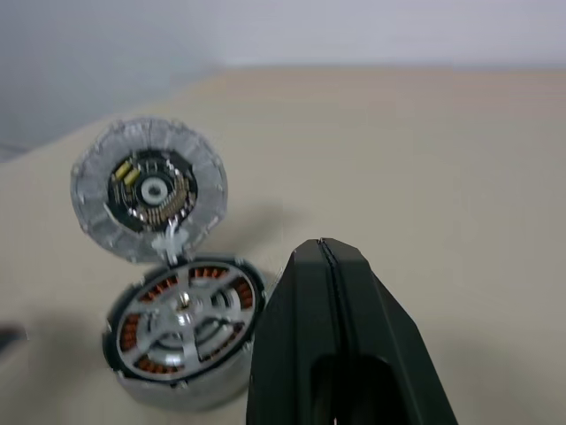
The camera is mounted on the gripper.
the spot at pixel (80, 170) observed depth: 7.5 in
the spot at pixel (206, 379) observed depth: 6.8 in
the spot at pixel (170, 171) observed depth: 8.3 in
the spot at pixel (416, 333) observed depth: 2.5 in
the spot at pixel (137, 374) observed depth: 7.0 in
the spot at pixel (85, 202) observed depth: 7.6 in
